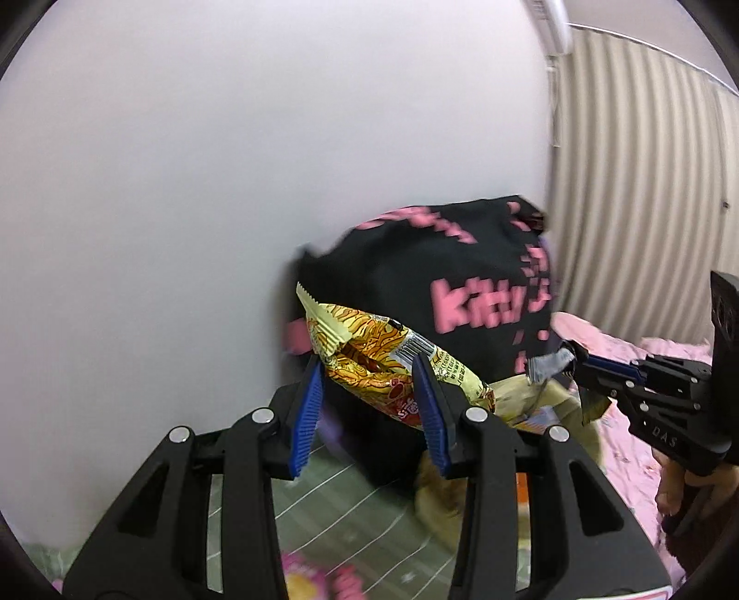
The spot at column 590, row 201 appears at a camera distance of 137.2 centimeters.
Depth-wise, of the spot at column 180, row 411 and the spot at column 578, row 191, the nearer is the spot at column 180, row 411.
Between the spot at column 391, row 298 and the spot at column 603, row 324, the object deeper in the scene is the spot at column 603, row 324.
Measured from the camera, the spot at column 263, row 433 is 6.6 centimeters away.
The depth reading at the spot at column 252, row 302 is 26.3 centimeters.
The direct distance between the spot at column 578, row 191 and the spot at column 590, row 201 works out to 10.3 centimeters.
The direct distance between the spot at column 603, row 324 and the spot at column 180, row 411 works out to 227.2 centimeters.
